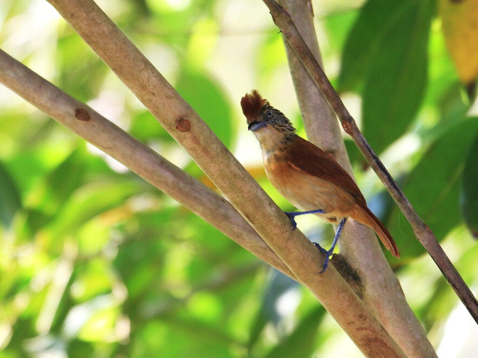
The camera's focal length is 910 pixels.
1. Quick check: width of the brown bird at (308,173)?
1.7 inches
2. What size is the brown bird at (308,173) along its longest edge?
5.9 inches
